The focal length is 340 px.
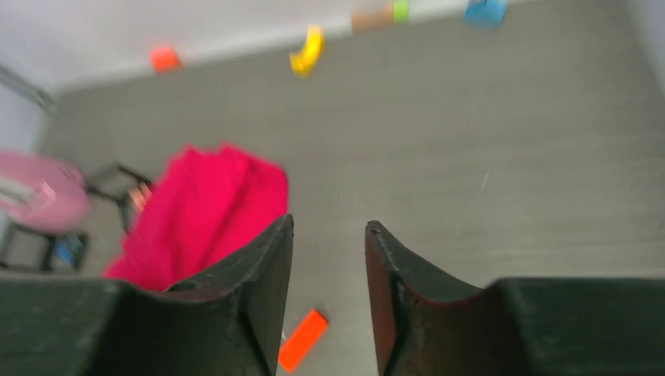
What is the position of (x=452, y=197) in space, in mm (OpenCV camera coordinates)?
(160, 11, 458)

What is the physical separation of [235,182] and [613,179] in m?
0.506

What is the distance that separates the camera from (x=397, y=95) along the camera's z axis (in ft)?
1.773

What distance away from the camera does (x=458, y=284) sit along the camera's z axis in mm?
78

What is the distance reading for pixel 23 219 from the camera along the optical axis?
559mm

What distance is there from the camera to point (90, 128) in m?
0.698

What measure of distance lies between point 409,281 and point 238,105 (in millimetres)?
599

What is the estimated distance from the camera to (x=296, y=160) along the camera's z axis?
0.542 m

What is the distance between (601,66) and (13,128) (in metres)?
1.127

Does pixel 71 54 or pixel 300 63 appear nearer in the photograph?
pixel 300 63

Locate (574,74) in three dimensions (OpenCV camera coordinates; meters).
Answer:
(0.344, -0.164, 0.481)

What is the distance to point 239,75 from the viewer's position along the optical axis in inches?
25.45

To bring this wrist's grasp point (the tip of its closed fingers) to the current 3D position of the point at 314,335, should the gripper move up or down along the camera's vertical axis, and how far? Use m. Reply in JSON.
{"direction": "down", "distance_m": 0.169}

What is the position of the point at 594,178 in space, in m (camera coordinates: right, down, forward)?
(0.327, -0.014, 0.423)

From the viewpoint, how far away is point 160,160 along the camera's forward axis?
615 millimetres

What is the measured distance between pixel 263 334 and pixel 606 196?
47.9 cm

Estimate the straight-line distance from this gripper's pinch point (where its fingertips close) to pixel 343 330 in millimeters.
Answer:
324

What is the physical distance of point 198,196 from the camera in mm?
515

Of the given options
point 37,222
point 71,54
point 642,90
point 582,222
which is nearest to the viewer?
point 582,222

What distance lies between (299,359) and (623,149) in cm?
49.0

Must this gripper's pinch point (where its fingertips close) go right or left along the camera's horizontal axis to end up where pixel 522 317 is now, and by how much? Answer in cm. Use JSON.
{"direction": "right", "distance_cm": 2.1}

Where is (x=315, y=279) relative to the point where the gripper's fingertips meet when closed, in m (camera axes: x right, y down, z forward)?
(-0.023, 0.106, 0.313)

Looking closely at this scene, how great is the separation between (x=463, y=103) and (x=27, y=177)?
699mm

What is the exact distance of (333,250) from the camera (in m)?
0.472

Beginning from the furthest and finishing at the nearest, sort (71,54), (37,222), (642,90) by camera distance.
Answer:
(71,54) → (37,222) → (642,90)

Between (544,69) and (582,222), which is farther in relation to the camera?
(544,69)

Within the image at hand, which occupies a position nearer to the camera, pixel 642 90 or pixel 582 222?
pixel 582 222
